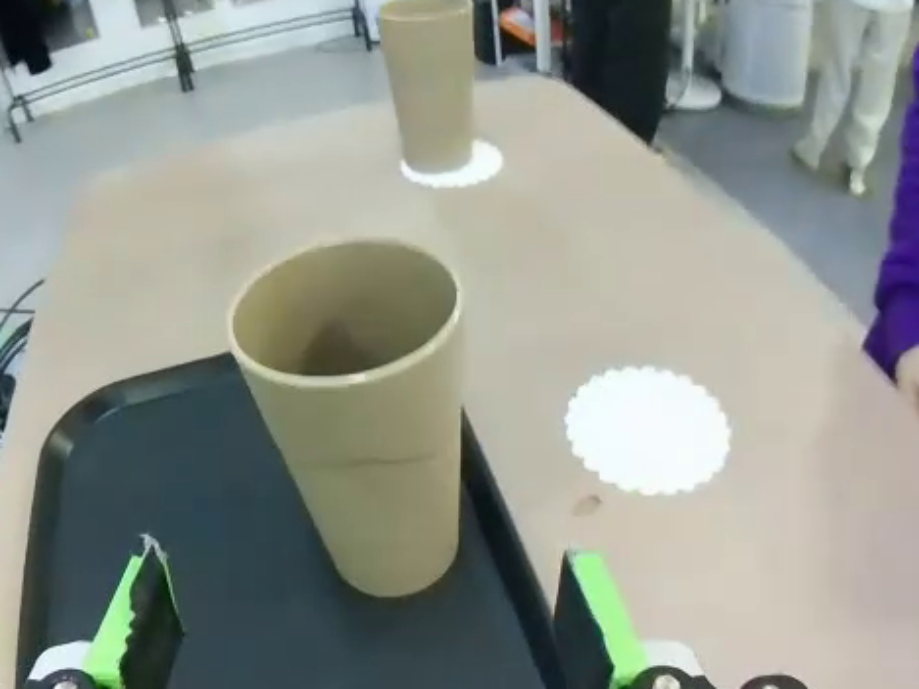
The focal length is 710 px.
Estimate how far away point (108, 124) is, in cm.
331.8
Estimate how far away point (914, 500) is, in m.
0.306
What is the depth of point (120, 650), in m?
0.103
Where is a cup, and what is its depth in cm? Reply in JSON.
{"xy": [345, 333], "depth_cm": 29.7}
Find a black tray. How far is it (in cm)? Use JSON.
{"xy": [320, 688], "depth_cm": 30.0}
